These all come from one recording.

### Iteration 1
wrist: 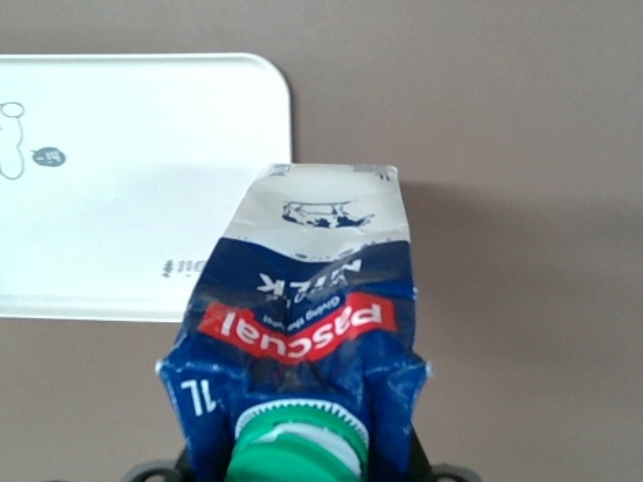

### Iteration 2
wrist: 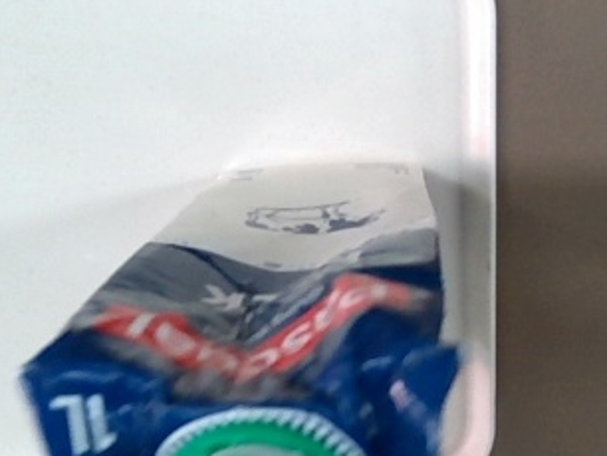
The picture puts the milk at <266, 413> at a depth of 102mm.
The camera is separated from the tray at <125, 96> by 288mm.
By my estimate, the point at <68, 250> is 304mm from the camera.
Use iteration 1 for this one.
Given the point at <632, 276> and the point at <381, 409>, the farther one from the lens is the point at <632, 276>.
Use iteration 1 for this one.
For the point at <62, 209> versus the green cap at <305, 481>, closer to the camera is the green cap at <305, 481>.
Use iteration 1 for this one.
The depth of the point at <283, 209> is 214mm.
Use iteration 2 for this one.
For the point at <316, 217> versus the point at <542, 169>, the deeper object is the point at <542, 169>.
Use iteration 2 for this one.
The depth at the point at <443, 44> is 272mm.
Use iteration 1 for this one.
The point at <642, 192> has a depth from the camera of 404mm.
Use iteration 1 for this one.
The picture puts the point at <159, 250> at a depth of 464mm.
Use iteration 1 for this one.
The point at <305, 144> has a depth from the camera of 423mm.
